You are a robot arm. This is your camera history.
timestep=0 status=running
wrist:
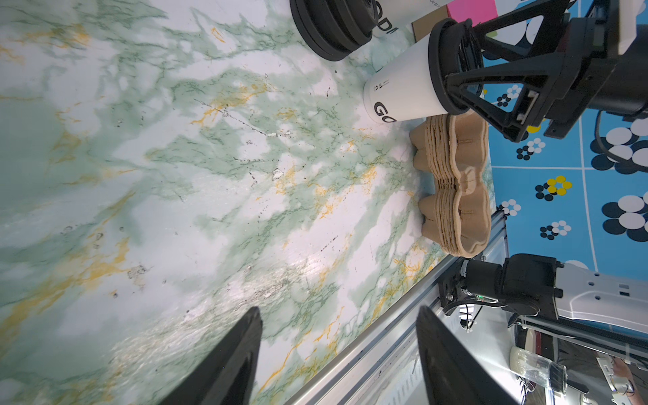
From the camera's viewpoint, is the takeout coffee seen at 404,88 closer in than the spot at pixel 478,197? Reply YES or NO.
YES

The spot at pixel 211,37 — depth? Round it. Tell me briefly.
Approximately 0.19 metres.

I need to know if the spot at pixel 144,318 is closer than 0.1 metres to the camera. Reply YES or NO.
NO

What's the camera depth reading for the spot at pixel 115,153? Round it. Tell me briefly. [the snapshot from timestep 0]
About 0.15 metres.

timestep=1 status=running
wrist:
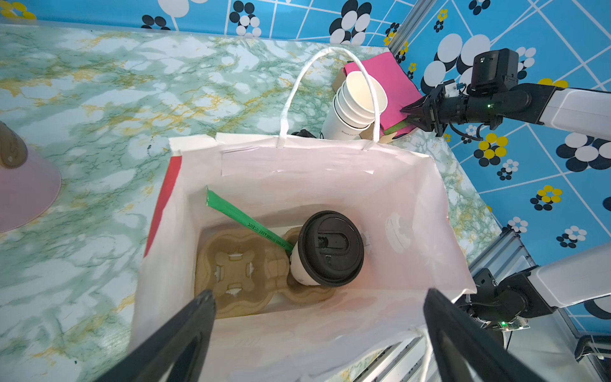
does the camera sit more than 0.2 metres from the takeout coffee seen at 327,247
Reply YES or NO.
YES

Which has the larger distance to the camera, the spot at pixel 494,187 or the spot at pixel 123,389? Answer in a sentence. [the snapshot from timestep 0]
That's the spot at pixel 494,187.

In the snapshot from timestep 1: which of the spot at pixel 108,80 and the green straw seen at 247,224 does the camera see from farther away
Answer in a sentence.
The spot at pixel 108,80 is deeper.

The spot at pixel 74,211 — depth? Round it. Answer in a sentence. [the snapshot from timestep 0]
Its depth is about 0.14 metres.

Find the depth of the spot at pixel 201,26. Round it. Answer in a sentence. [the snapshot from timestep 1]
I'd estimate 0.51 metres.

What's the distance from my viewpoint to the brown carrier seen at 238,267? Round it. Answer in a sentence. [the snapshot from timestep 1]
It's about 0.33 metres away.

